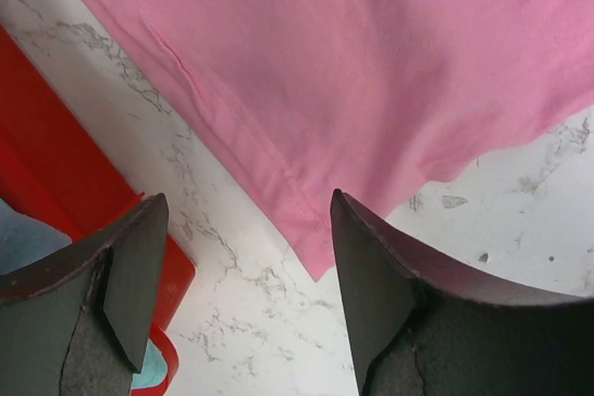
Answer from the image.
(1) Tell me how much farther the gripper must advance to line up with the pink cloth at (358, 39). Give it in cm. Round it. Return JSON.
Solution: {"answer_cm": 7}
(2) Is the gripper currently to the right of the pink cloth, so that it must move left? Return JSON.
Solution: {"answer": false}
